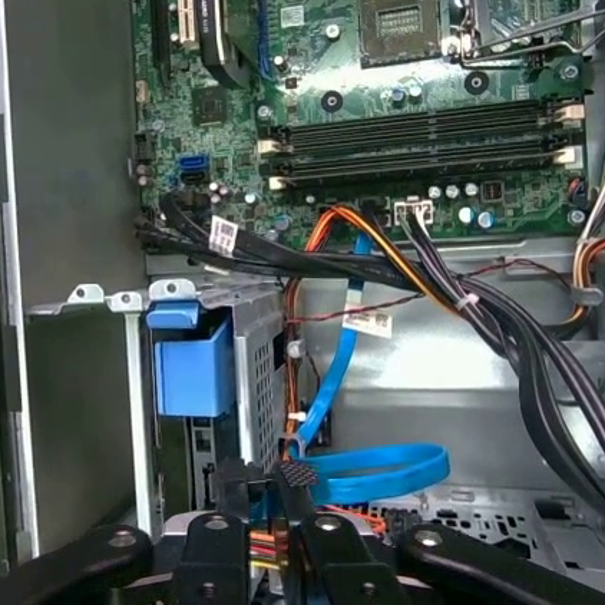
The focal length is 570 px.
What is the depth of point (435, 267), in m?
0.254
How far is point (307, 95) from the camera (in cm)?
32.2
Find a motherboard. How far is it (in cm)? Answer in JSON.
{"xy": [318, 68], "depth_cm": 32.0}
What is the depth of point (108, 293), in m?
0.302
